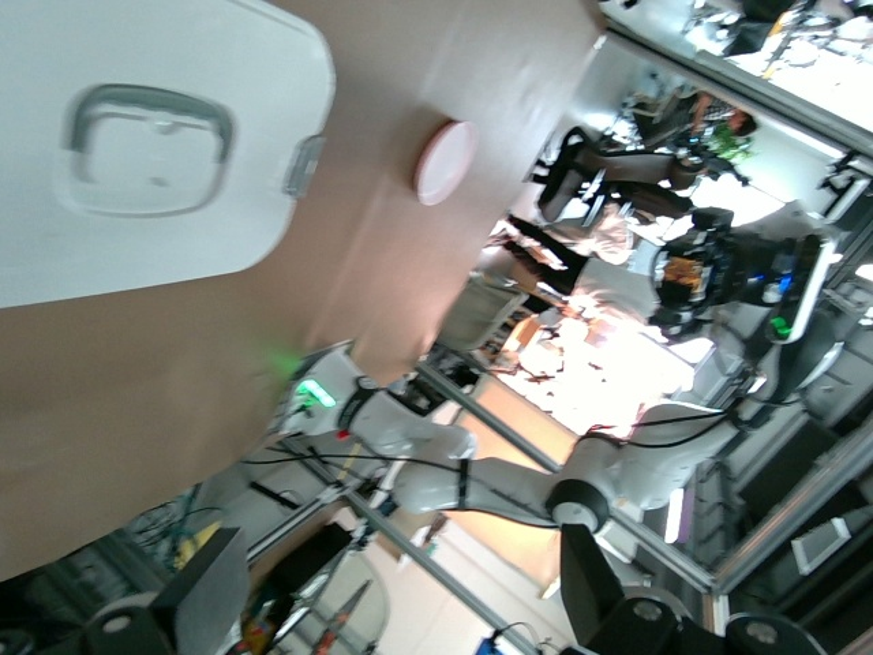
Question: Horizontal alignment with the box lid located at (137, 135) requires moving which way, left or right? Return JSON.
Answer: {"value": "left"}

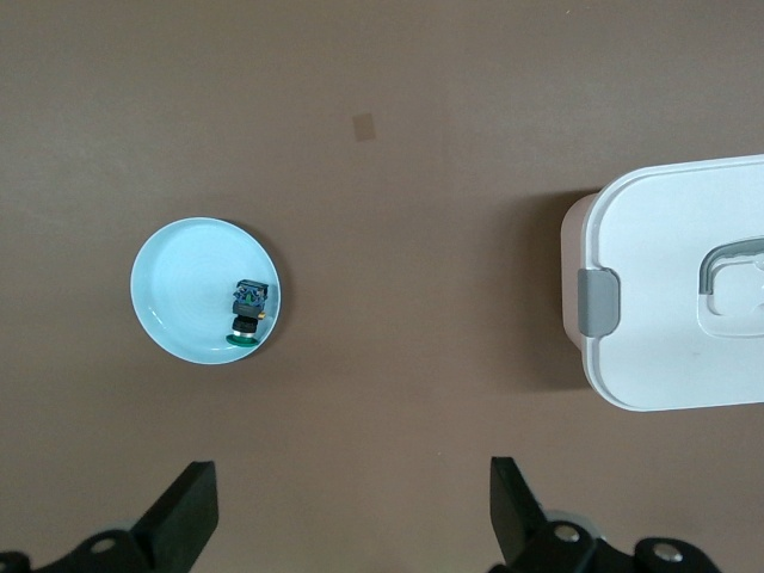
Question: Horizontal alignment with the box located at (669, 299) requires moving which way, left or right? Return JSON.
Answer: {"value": "right"}

